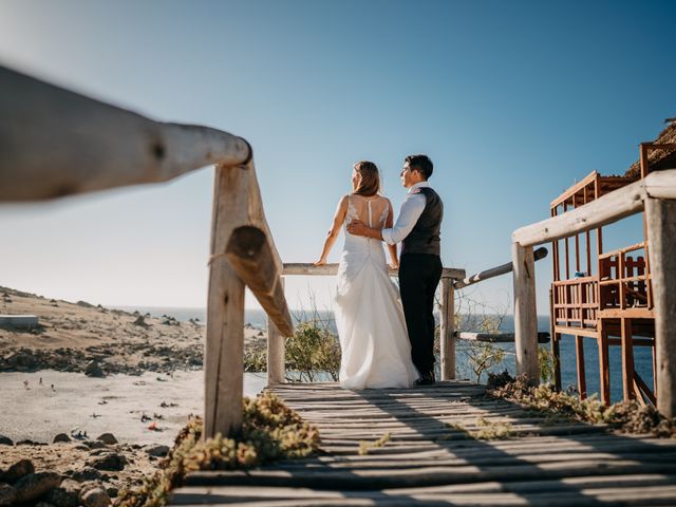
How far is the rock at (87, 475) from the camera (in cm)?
585.9
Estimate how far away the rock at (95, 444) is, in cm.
763.3
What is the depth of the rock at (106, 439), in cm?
803.9
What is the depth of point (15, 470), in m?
5.055
